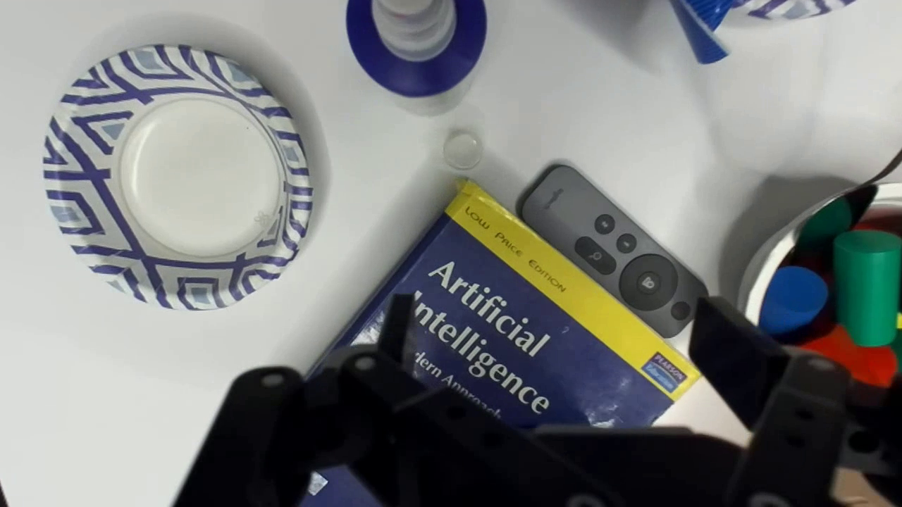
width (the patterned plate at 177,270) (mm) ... 150
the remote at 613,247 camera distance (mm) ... 334
